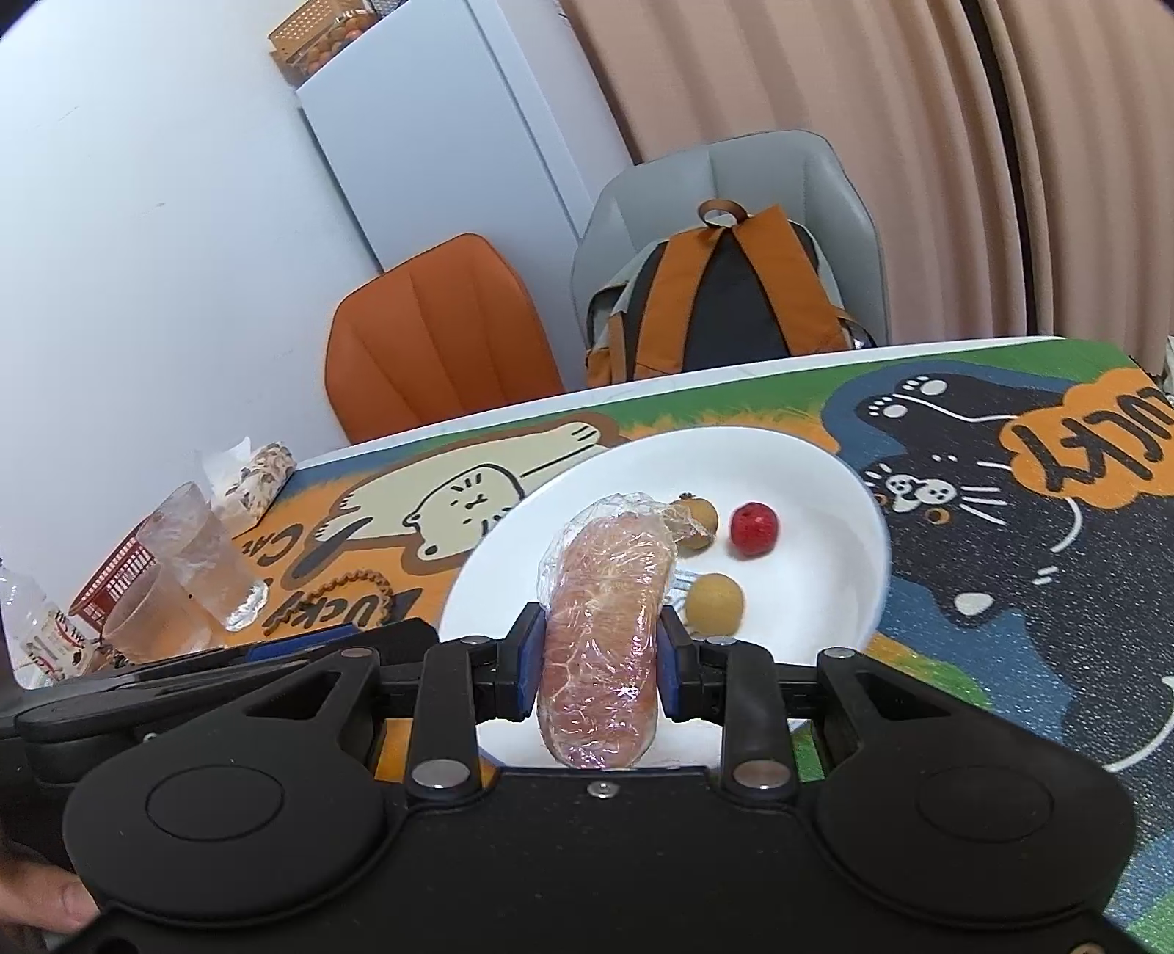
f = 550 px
Shifting my gaze from the small red fruit seen at 753,529 to the snack packet seen at 257,478 in this shot, do my eyes move right or left?
[a] left [b] right
Answer: [a]
Starting at the snack packet seen at 257,478 in the picture, which horizontal direction leads away from the small red fruit seen at 753,529, left or right?
[a] right [b] left
Answer: [b]
A crop window starts centred on the image; to bring it closer to the white plate seen at 821,483, should it slide right or left?
[a] right [b] left
Answer: [a]
Cutting the print down the middle and keeping only the right piece, would you still have most of the white plate seen at 821,483?
[a] yes [b] no
Answer: [a]
